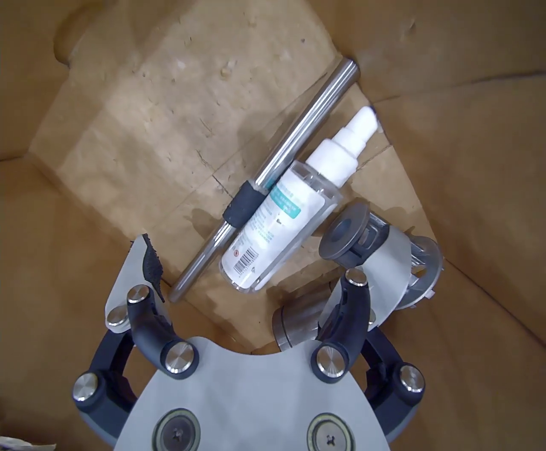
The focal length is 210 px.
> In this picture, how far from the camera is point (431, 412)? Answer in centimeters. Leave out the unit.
10
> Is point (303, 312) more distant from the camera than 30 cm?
no
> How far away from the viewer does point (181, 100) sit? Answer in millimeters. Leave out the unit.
132
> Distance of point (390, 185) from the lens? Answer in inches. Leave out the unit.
6
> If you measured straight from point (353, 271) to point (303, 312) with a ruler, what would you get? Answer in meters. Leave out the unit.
0.10
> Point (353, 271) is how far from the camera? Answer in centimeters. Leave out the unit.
8
